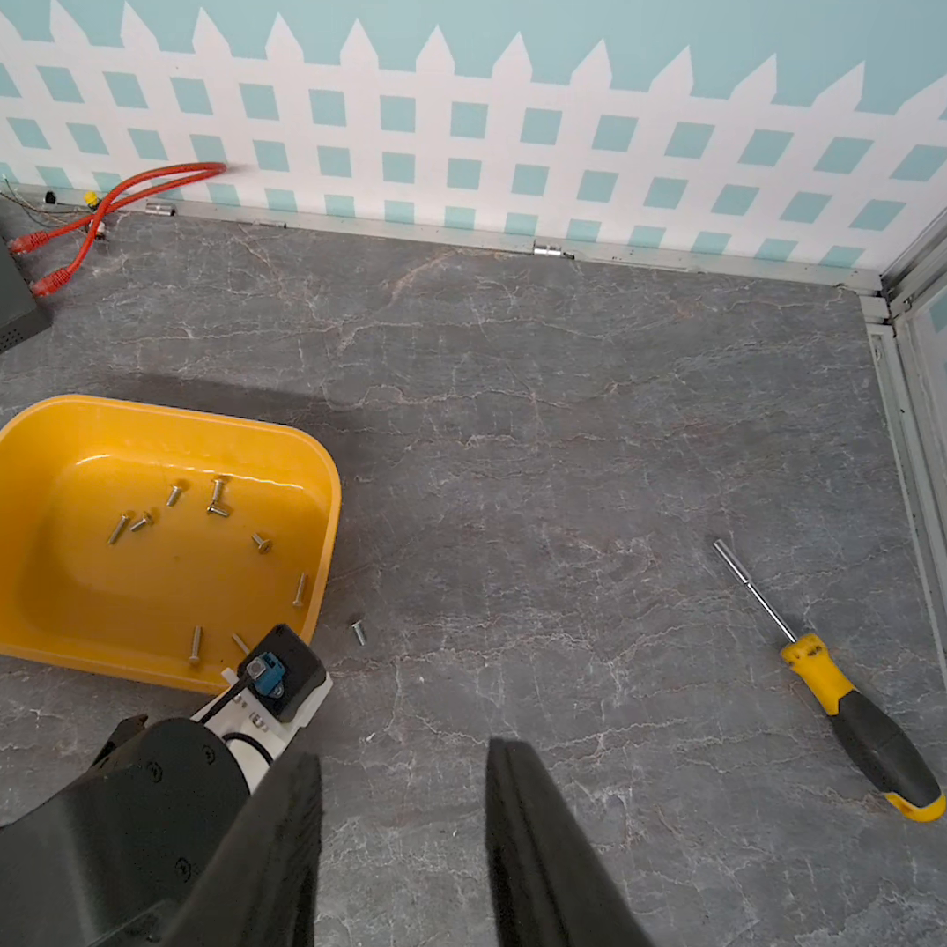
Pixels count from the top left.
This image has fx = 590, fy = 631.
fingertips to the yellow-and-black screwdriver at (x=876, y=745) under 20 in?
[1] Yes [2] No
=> [1] Yes
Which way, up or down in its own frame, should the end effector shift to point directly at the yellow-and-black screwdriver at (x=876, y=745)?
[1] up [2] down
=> [2] down
